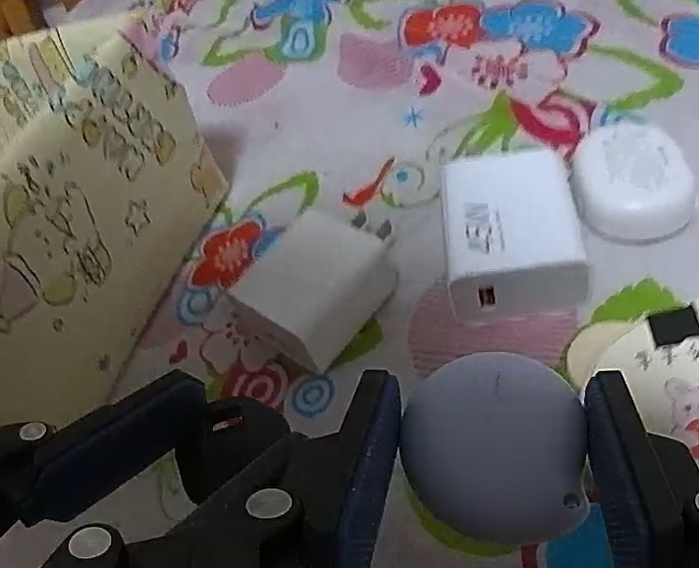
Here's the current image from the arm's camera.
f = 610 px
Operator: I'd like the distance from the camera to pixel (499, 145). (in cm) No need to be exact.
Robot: About 26 cm from the camera.
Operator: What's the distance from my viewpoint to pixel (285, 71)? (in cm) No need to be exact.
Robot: It's 34 cm away.
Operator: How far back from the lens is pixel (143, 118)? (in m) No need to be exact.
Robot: The camera is 0.22 m from pixel (143, 118).
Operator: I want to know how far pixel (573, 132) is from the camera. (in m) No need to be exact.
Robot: Around 0.25 m.
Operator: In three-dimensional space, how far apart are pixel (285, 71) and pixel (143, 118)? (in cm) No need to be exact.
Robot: The distance is about 14 cm.
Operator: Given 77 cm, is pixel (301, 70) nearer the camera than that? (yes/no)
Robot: yes
